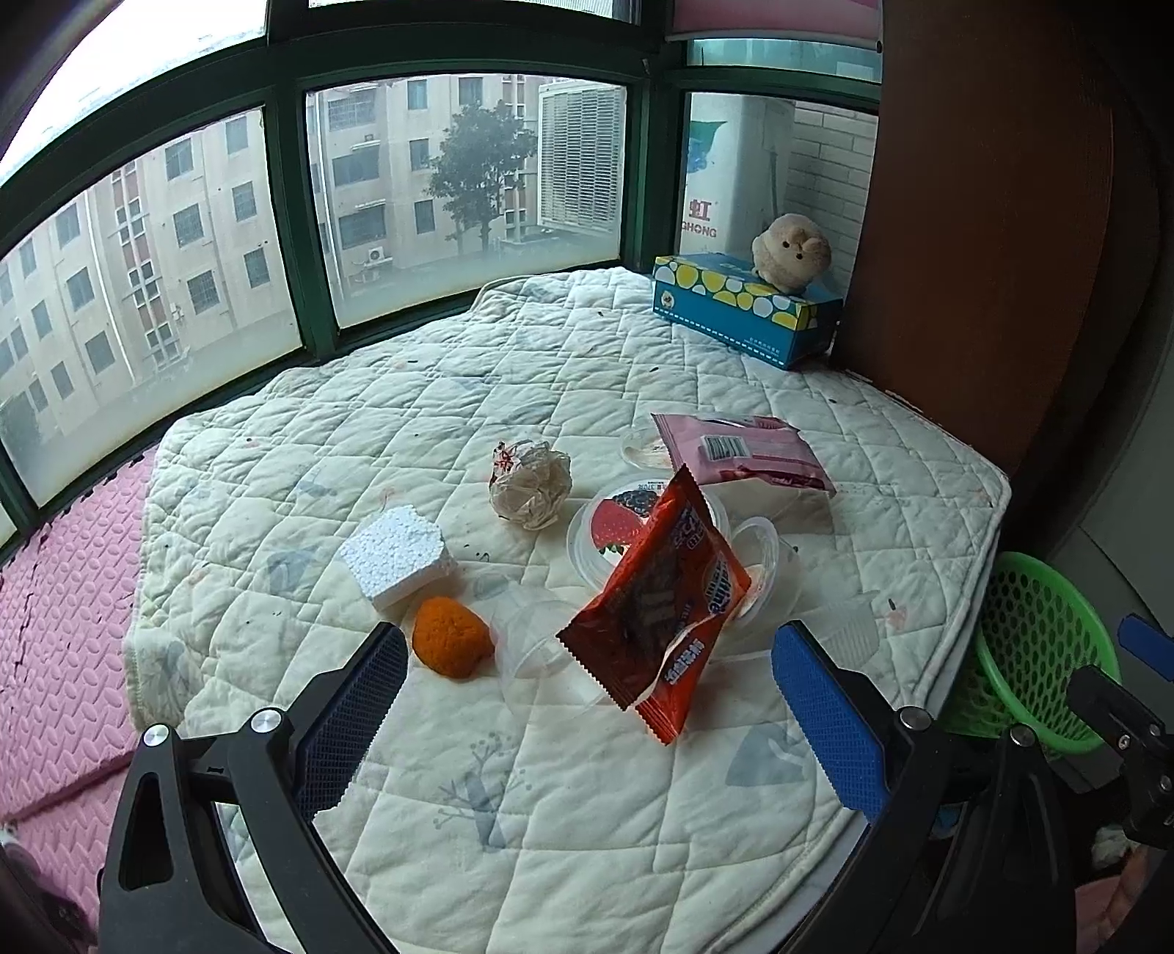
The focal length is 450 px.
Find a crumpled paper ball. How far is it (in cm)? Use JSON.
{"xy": [530, 483], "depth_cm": 28.6}
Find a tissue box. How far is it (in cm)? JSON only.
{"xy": [745, 309], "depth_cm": 48.0}
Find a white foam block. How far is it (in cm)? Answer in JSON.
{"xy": [397, 562], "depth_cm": 25.4}
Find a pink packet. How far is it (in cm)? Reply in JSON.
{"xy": [742, 452], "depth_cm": 28.8}
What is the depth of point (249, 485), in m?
0.340
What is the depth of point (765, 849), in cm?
15.5
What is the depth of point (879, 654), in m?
0.228
